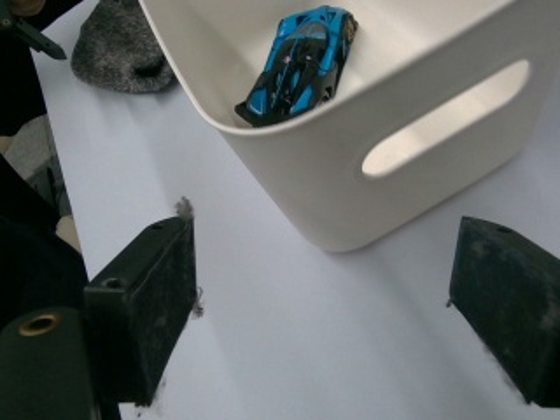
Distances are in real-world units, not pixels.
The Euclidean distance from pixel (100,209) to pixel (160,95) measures 13.8 cm.
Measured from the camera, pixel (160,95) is 41.2 cm away.
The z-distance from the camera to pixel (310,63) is 30.2 cm.
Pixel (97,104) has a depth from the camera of 44.3 cm.
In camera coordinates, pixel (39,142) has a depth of 163.1 cm.
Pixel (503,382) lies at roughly 20.0 cm from the camera.
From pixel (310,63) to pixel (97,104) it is 27.5 cm.
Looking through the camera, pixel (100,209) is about 36.4 cm away.
